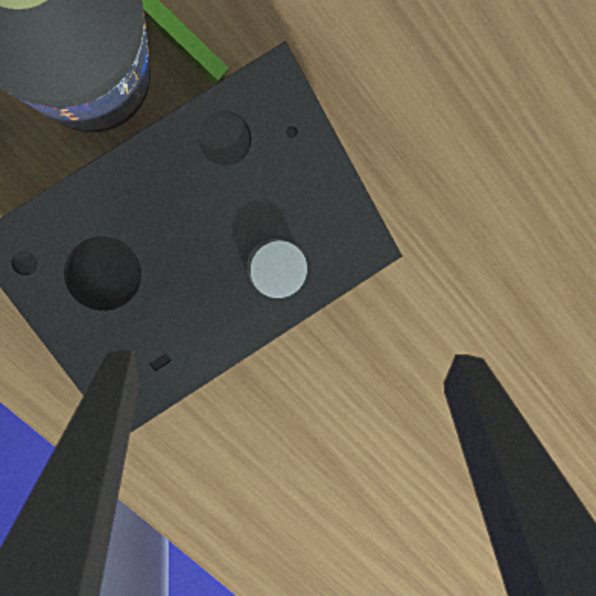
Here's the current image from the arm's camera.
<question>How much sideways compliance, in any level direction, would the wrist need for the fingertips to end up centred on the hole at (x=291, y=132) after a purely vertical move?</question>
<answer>71 mm</answer>
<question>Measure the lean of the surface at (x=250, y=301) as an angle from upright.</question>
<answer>90 degrees</answer>
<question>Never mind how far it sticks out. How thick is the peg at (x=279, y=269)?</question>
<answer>27 mm</answer>
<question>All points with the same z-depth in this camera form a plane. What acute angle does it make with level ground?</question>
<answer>18 degrees</answer>
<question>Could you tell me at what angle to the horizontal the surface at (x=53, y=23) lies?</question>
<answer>58 degrees</answer>
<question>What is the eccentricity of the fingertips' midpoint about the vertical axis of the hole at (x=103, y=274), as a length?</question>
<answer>55 mm</answer>
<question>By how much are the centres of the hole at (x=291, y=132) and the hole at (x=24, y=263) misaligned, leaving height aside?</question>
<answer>138 mm</answer>
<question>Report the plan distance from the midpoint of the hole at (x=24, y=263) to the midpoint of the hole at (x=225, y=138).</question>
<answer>108 mm</answer>
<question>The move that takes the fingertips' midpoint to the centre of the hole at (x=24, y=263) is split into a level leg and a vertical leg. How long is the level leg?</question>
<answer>89 mm</answer>
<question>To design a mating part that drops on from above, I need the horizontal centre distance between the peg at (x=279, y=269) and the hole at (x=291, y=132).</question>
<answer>64 mm</answer>
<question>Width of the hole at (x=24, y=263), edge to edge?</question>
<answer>11 mm</answer>
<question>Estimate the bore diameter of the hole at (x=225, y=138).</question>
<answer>25 mm</answer>
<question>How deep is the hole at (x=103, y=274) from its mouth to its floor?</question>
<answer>24 mm</answer>
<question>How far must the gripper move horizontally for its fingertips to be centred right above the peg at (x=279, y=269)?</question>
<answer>27 mm</answer>
